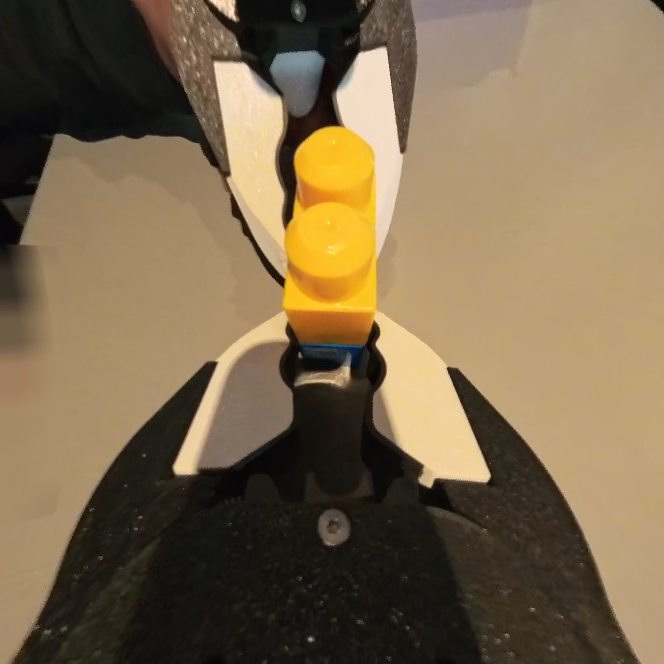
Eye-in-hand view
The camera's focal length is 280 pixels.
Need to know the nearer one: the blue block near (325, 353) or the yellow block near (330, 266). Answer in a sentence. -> The blue block near (325, 353) and the yellow block near (330, 266) differ in depth, and the closer of them is the yellow block.
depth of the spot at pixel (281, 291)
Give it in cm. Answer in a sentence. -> The range from the camera to the spot at pixel (281, 291) is 18.0 cm.
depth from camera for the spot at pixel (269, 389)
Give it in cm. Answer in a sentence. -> Looking through the camera, the spot at pixel (269, 389) is about 8.1 cm away.
